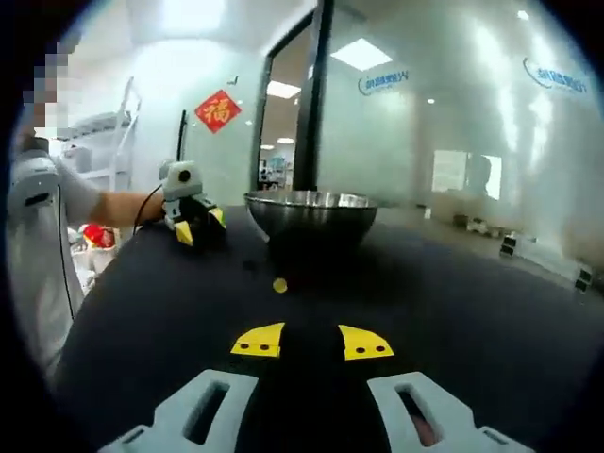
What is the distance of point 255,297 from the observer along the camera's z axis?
183mm

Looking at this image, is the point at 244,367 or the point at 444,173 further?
the point at 444,173

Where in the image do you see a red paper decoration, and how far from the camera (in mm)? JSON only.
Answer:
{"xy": [217, 110], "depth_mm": 1460}

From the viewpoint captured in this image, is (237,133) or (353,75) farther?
(237,133)

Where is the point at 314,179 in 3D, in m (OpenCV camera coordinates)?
(0.019, -0.260, 0.981)

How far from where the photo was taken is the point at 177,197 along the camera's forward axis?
0.310 meters

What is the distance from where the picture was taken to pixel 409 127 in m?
0.518

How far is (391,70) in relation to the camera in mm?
502

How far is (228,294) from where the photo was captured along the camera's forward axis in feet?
0.592

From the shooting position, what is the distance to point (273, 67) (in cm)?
149.9

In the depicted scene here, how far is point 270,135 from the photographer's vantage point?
1773mm

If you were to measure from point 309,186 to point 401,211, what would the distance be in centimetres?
52.0

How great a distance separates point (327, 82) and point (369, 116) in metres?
0.383

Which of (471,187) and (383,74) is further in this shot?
(383,74)

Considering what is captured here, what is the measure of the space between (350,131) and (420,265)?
0.644 metres

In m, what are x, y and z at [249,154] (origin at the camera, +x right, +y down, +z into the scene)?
(-0.573, -0.723, 1.707)

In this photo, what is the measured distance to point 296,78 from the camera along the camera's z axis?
1.587 m

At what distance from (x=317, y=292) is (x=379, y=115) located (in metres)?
0.668

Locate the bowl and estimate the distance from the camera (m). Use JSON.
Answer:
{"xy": [311, 217], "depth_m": 0.218}

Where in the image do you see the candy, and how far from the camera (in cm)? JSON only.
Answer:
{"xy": [279, 285], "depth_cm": 20.4}
